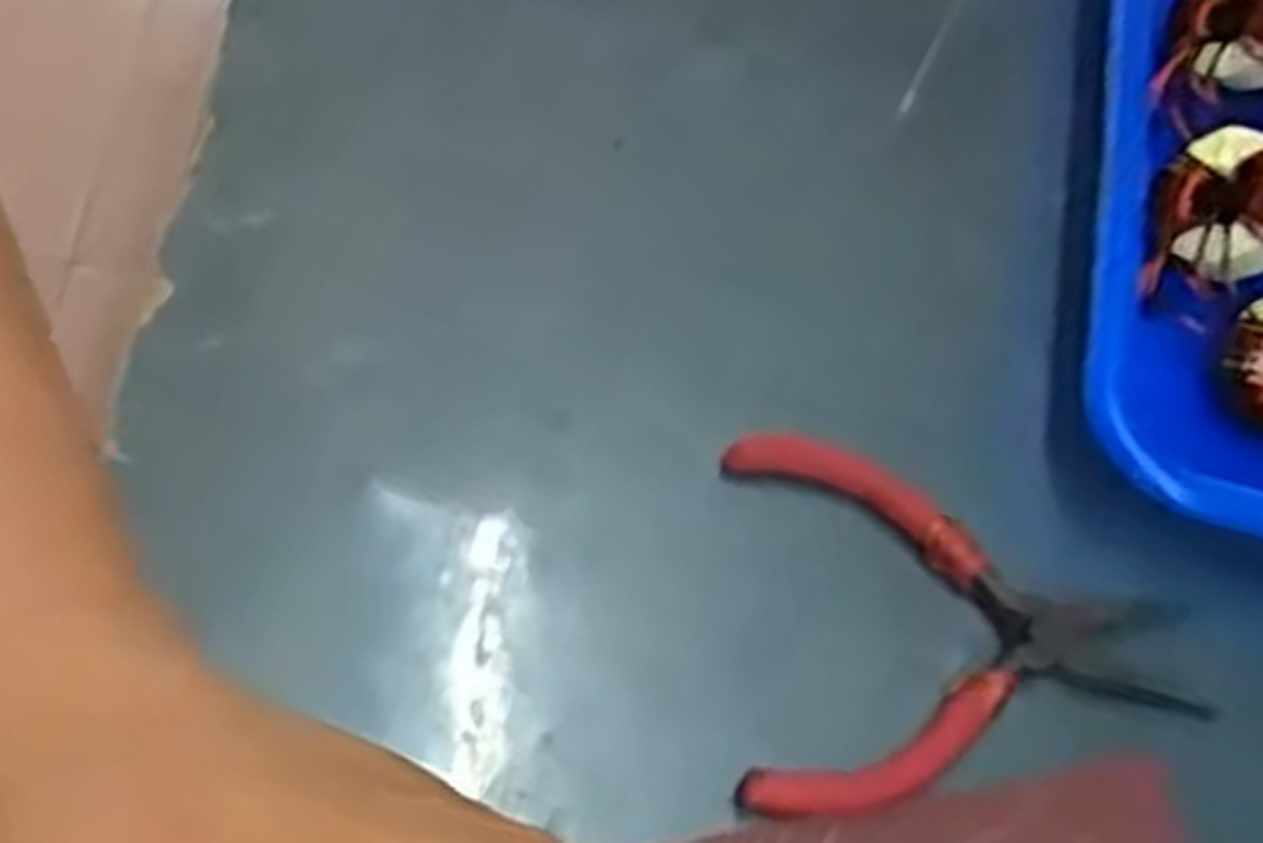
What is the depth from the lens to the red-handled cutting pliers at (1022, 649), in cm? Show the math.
Opposite edges: (726, 449), (1213, 716)
Physical span across the view ≈ 13.1 cm
Span in pixels = √((1213 − 726)² + (716 − 449)²) = 555 px
Focal length ≈ 1720 px
Depth = focal length × physical span ÷ span in pixels = 1720 × 13.1 ÷ 555 = 40.6 cm
